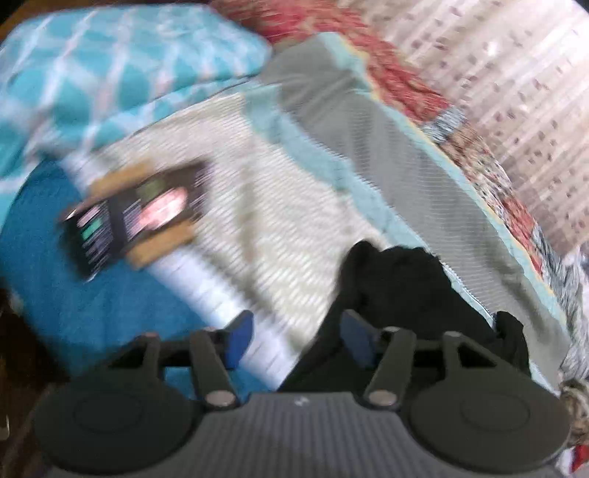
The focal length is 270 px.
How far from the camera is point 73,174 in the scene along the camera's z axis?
0.23 meters

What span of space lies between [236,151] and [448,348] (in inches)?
15.44

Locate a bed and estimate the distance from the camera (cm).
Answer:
[257,206], 34.2 cm

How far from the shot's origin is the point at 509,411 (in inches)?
1.70

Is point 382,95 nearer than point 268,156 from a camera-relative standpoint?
No

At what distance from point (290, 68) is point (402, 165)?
33.4 cm

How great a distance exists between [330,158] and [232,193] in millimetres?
237

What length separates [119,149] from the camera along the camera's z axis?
27.7 cm

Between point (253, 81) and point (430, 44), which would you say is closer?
point (253, 81)

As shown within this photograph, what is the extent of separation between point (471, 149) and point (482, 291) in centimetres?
58.4

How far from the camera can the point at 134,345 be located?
0.08 meters

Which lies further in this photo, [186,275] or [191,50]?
[191,50]

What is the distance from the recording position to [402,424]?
0.05m

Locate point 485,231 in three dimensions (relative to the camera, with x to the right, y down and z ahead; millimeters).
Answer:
(475, -54, 592)

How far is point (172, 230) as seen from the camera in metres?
0.26

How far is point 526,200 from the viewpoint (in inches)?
41.71

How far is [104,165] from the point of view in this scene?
10.04 inches

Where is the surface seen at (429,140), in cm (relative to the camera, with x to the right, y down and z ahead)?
(34.1, -29.9, 63.3)
